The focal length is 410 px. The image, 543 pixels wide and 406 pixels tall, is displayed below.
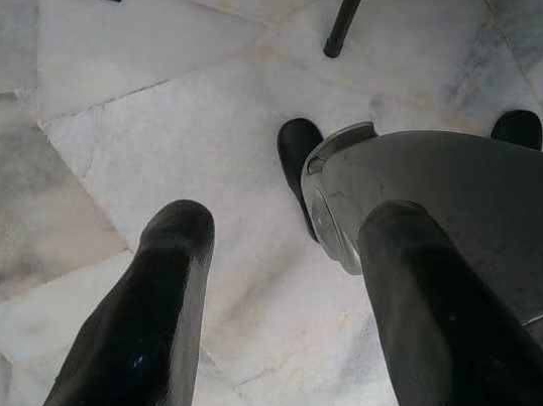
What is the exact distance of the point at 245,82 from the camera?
57.0 centimetres

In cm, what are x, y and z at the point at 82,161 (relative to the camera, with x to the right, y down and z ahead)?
(-27.8, -6.1, 58.8)

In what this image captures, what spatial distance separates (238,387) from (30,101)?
54.7 centimetres

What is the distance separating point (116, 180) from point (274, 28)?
313 millimetres

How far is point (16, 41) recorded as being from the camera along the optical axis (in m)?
0.55

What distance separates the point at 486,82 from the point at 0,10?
0.68 meters

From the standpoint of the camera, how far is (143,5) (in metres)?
0.55

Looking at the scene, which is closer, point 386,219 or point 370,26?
point 386,219

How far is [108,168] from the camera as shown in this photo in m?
0.59

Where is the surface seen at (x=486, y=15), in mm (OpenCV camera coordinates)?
(292, -255, 561)

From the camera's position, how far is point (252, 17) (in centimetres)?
55.3

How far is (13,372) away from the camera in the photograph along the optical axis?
0.66m

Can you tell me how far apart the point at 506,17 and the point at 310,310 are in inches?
19.65

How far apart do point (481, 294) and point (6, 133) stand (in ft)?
2.21

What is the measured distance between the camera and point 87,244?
2.009 feet

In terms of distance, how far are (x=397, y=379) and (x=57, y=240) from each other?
63.6 cm

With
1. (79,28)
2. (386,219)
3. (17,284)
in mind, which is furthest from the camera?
(17,284)

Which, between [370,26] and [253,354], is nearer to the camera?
[370,26]

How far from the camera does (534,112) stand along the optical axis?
1.982 feet

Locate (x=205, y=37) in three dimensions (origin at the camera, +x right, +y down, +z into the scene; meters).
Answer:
(-0.091, -0.227, 0.557)

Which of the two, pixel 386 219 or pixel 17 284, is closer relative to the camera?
pixel 386 219

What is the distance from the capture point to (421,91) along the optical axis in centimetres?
58.0

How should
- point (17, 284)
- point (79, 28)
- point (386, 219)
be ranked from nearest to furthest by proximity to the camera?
point (386, 219)
point (79, 28)
point (17, 284)
